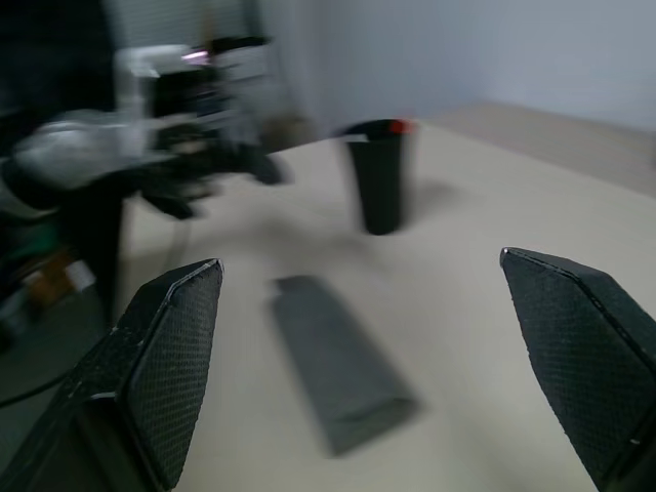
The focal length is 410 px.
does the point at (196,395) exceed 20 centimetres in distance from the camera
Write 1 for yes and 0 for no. 0
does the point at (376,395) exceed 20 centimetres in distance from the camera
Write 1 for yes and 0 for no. 1
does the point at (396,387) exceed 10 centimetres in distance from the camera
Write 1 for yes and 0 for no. 1
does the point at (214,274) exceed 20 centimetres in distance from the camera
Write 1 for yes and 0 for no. 0
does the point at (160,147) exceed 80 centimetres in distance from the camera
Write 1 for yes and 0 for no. 0
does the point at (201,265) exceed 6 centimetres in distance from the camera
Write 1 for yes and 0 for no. 1
